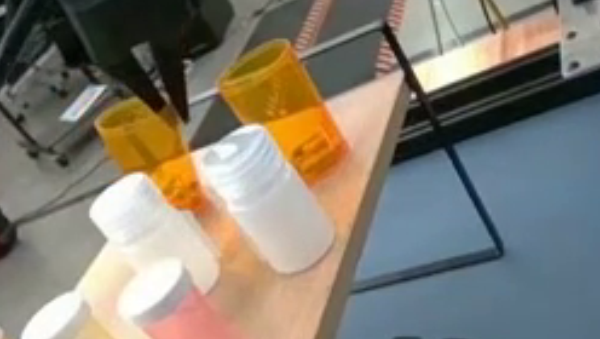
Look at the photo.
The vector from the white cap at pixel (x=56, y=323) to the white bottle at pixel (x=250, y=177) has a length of 9.5 centimetres.
